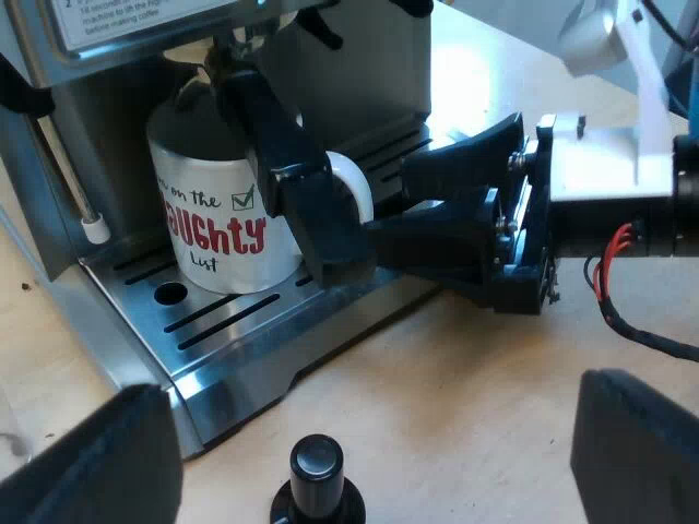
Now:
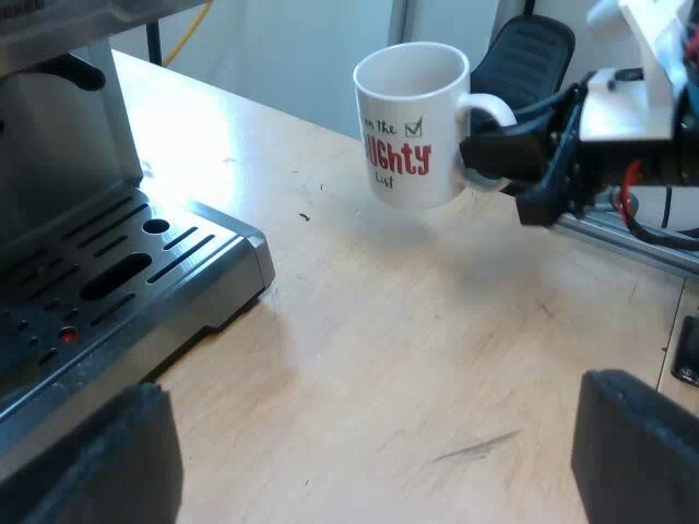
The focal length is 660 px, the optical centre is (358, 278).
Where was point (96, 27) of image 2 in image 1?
out of view
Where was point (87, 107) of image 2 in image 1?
[399, 36]
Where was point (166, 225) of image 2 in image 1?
hidden
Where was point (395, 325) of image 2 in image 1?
[671, 304]
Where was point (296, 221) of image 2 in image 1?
hidden
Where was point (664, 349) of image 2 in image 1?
out of view
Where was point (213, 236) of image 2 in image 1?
hidden
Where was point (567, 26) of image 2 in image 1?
out of view
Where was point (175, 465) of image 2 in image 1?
on the gripper
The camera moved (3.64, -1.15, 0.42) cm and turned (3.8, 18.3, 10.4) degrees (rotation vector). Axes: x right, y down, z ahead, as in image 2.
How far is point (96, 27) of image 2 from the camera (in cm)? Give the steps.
Match in image 1: out of view, so can't triangulate
Depth ≈ 30.5 cm
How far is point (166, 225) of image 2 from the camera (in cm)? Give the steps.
Match in image 1: hidden, so can't triangulate
Depth ≈ 48.7 cm
